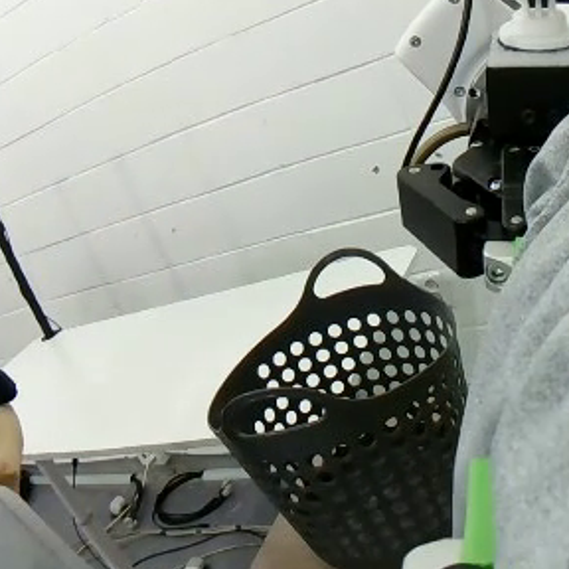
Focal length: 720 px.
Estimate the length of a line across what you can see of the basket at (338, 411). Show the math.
Physical span ≈ 23.6 cm
Opposite edges: (288, 519), (450, 312)
Apparent span = √((450 - 288)² + (519 - 312)²) = 263 px
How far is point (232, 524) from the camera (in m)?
2.115
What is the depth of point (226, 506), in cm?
221.7
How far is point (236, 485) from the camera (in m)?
2.305
